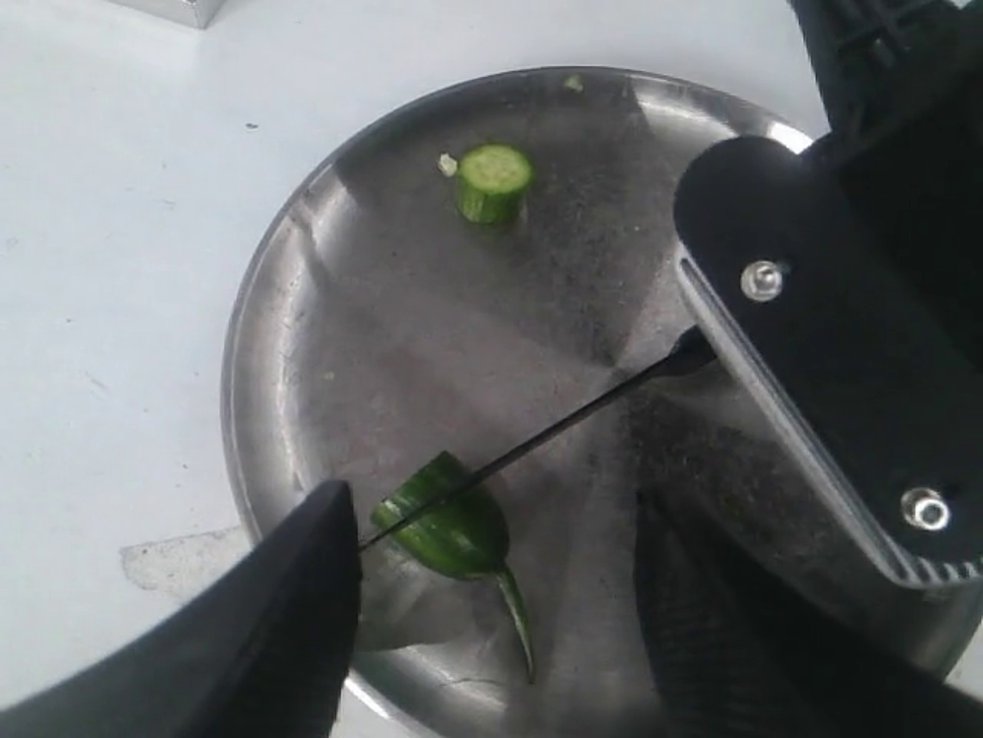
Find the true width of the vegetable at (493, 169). Approx. 0.026 m
